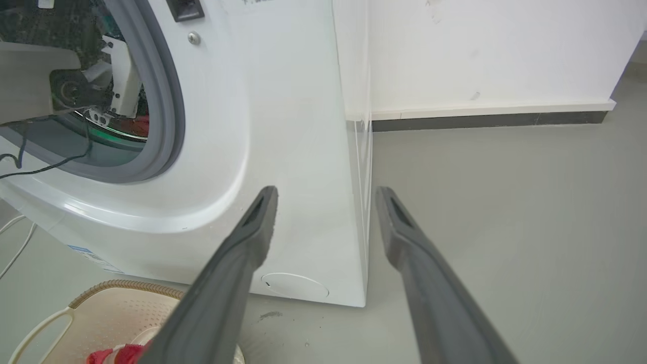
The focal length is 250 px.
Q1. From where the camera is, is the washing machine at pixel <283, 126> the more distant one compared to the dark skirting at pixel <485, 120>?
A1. No

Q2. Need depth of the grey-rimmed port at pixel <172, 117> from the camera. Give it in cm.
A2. Estimated at 23 centimeters.

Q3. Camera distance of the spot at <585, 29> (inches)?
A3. That's 21 inches.

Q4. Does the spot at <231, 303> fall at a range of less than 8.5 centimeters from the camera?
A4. Yes

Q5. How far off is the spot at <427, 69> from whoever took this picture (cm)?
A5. I'd estimate 69 centimeters.

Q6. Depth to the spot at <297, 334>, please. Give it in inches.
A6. Estimated at 17 inches.

